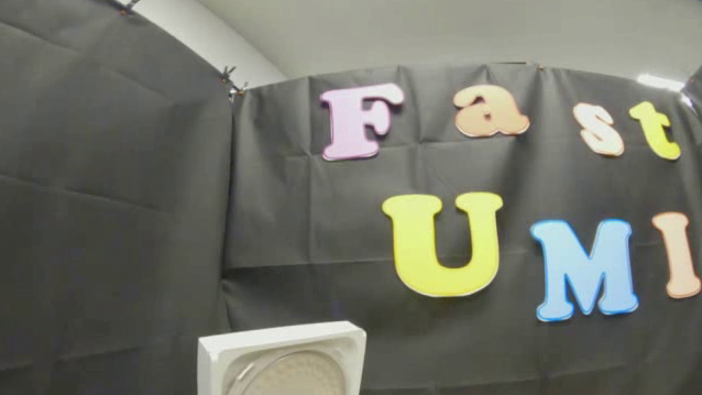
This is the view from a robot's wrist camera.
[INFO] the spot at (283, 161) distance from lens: 123.4 cm
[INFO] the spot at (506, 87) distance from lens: 115.5 cm
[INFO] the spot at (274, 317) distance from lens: 98.0 cm
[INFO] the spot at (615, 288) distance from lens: 78.6 cm
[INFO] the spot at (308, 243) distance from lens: 106.9 cm
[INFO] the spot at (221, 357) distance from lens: 30.7 cm
